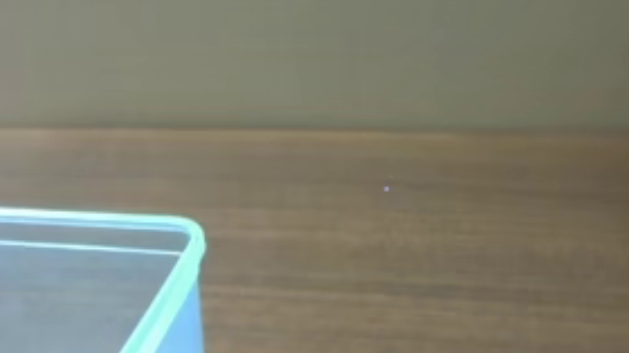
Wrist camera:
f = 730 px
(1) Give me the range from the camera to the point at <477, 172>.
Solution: 560 mm
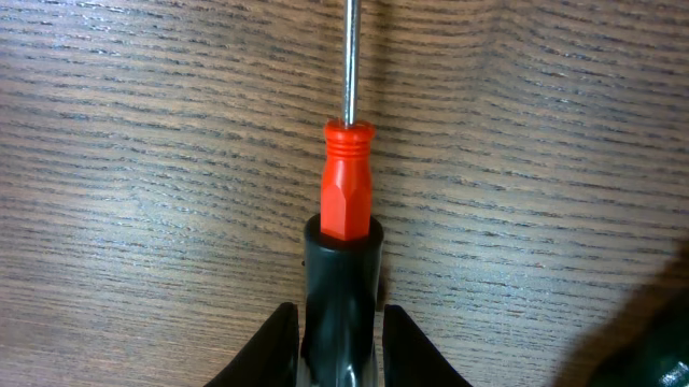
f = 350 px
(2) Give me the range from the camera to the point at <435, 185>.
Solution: 85 mm
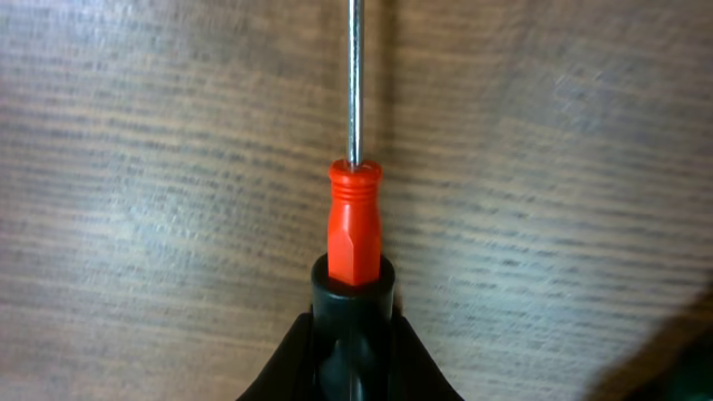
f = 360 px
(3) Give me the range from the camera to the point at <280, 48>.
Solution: 69 mm
